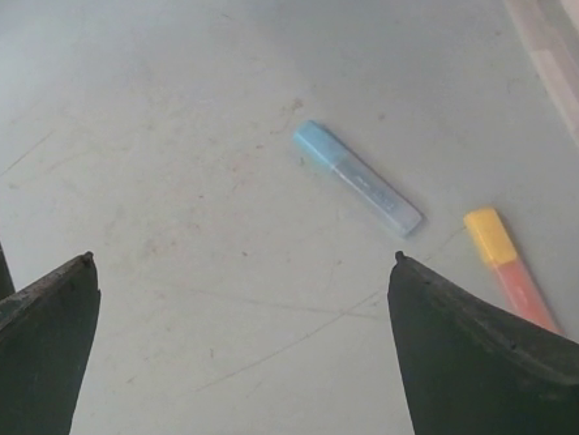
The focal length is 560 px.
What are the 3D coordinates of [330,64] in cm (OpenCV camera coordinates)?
(3.5, -13.3, 49.2)

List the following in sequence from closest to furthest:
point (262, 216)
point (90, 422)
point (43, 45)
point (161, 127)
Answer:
1. point (90, 422)
2. point (262, 216)
3. point (161, 127)
4. point (43, 45)

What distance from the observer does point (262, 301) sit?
1.322ft

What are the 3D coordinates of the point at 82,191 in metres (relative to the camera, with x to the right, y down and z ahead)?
(-0.170, -0.021, 0.448)

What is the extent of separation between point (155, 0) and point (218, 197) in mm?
231

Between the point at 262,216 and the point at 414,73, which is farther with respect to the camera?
the point at 414,73

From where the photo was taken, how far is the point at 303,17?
516mm

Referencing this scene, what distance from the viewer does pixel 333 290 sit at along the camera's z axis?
405mm

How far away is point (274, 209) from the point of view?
43.4 centimetres

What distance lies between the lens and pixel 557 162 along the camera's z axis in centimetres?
44.1

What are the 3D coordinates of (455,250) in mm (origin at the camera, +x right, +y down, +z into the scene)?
(118, 23, 414)

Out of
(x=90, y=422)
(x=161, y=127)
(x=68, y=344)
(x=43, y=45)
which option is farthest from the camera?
(x=43, y=45)

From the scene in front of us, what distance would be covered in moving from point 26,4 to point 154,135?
223 millimetres

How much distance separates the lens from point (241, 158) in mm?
455

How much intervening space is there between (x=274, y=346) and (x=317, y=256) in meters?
0.07

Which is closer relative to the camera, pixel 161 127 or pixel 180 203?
pixel 180 203

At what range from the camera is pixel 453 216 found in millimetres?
425

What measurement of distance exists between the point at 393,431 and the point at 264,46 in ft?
1.09

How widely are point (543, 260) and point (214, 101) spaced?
0.933 feet

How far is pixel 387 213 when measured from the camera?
0.42 m

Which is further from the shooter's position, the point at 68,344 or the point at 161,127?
the point at 161,127

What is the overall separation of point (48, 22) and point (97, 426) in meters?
0.38

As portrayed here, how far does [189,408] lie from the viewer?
374 millimetres
